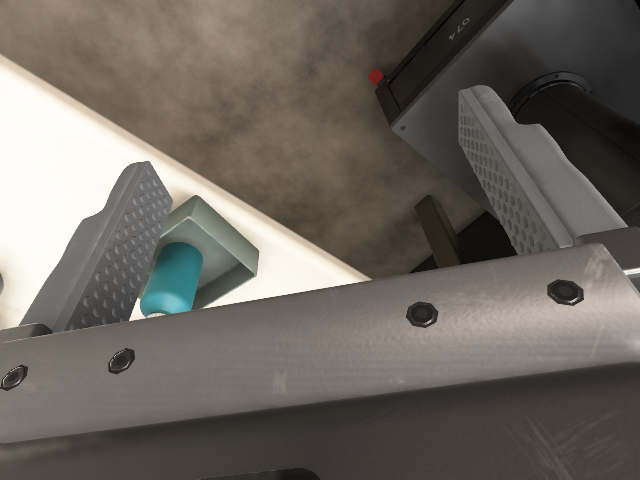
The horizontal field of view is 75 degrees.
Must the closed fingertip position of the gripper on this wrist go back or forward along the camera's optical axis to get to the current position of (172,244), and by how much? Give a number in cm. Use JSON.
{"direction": "forward", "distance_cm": 34.7}

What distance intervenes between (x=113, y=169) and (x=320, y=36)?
2.573 feet

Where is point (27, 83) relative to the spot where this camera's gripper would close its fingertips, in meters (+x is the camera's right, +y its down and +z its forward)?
(-0.274, -0.117, 0.246)

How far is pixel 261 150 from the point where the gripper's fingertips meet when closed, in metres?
1.128

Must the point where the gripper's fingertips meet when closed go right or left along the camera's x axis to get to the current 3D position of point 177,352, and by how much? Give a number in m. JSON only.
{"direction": "left", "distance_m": 0.017}

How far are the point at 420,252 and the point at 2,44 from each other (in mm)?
1366

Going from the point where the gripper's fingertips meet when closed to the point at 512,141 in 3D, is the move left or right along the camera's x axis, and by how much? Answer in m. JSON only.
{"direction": "right", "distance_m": 0.057}

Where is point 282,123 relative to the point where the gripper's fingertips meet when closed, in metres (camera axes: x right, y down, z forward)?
(-0.102, -0.302, 1.041)

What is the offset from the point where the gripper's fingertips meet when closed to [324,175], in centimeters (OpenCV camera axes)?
(2.0, -17.0, 115.2)

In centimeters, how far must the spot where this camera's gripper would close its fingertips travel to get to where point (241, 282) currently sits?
36.8

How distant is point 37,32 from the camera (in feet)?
3.344

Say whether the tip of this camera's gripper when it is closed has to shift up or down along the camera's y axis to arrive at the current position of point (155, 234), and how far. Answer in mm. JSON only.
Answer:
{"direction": "down", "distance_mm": 31}

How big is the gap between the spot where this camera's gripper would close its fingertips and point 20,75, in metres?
0.392

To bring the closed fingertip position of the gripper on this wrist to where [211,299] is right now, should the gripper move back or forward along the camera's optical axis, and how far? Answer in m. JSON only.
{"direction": "forward", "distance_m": 0.367}

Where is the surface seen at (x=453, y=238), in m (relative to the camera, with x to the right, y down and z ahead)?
(0.386, -0.004, 1.199)

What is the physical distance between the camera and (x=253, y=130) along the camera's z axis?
1.201 metres

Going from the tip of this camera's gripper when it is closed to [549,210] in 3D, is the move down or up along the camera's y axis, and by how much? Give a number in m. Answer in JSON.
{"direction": "down", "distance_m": 0.026}

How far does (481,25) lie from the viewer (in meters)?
0.804

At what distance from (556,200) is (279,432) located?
7.5cm

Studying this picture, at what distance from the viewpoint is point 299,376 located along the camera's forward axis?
61mm
